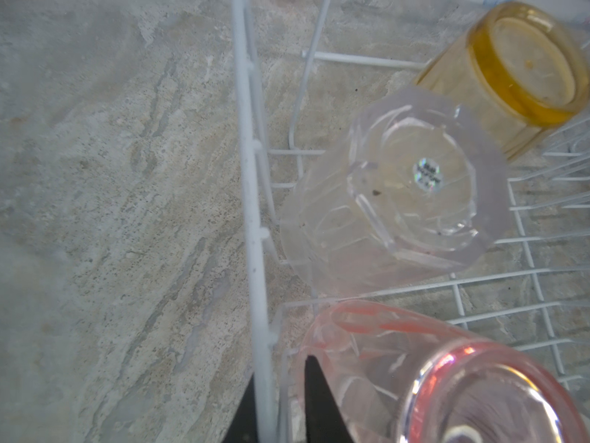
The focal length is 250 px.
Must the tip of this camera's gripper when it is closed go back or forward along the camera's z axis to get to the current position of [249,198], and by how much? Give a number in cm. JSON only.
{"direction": "back", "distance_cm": 2.5}

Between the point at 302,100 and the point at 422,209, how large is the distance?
170 millimetres

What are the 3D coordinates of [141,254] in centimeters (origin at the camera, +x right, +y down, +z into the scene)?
(-10.4, 2.1, 16.2)

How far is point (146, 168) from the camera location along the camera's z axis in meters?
0.18

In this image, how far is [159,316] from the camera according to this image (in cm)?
15.6

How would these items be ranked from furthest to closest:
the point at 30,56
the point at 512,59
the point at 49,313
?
the point at 30,56 > the point at 49,313 > the point at 512,59

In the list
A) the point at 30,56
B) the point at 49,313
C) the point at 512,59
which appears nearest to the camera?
the point at 512,59

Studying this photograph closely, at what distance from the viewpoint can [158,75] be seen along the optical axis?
0.643 feet

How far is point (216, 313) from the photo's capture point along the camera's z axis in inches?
6.50

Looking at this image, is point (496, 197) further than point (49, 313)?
No

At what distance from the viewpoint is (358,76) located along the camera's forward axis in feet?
0.81

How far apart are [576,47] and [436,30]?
0.665 feet

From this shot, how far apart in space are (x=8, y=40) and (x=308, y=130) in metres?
0.23

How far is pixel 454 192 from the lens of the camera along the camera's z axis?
9.3cm

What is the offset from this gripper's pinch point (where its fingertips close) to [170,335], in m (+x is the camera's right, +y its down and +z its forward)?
(-0.077, 0.015, 0.063)

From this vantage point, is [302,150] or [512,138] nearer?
[512,138]

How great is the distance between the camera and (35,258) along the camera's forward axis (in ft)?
0.48

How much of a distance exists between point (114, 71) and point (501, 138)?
258 mm

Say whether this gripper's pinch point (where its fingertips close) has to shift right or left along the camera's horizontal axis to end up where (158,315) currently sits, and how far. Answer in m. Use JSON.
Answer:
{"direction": "left", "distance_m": 0.085}

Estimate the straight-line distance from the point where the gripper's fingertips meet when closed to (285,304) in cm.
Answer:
8.4

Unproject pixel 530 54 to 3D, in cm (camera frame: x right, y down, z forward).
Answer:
(11.4, -7.6, 12.7)

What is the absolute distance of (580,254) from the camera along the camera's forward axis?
26.4 cm

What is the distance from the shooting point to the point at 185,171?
0.600 ft

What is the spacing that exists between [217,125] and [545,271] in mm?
325

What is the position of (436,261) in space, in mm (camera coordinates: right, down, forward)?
(48, 13, 86)

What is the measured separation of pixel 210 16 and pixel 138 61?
76mm

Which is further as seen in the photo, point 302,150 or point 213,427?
point 302,150
